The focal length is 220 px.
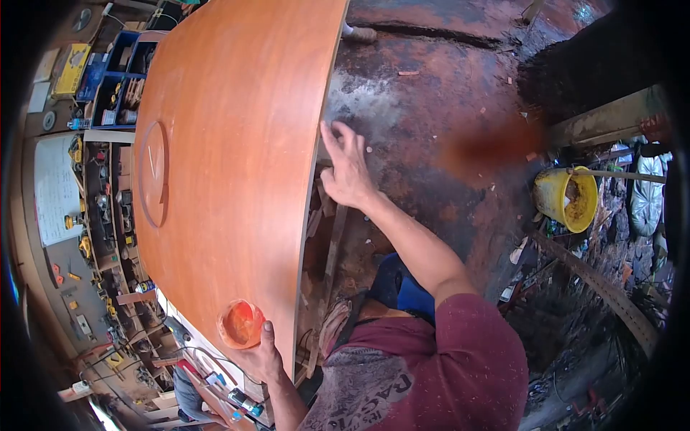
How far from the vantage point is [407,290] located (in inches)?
20.32

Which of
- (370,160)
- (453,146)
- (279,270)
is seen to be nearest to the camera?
(279,270)

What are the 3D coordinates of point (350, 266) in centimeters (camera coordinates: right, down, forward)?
(3.7, 36.5, 142.6)

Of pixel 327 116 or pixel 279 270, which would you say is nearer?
pixel 279 270

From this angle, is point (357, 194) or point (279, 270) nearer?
point (357, 194)

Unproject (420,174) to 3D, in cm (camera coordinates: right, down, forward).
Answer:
(42.6, -21.0, 118.7)

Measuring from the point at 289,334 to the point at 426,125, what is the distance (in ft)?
3.811

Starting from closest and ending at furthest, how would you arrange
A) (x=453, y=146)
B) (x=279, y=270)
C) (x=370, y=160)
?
(x=279, y=270) < (x=453, y=146) < (x=370, y=160)

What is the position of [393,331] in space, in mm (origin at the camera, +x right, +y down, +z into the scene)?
(102, 252, 409)

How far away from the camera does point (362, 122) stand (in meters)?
1.266

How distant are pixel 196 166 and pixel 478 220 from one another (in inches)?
51.44

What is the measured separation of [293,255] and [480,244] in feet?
3.574

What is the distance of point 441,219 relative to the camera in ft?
3.876

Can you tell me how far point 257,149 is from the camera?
1.370 feet

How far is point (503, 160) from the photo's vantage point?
0.975 meters

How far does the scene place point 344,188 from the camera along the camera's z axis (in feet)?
1.212

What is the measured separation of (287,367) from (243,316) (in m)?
0.324

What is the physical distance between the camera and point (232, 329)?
0.318 meters

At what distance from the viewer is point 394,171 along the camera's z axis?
1244 mm

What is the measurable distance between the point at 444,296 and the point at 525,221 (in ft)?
3.713

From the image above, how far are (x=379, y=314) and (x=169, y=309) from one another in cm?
129.1

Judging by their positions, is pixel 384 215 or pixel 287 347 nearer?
pixel 384 215

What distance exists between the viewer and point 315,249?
1528 millimetres
